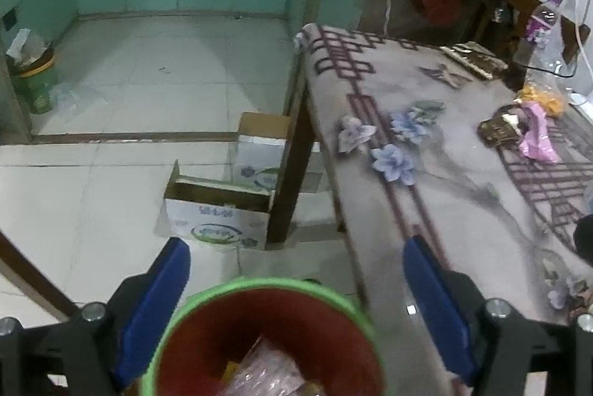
Need to know how long the small cardboard box @ (206, 210) is before moving on.
32.5cm
Let me know the depth of the small cardboard box @ (206, 210).
98.3cm
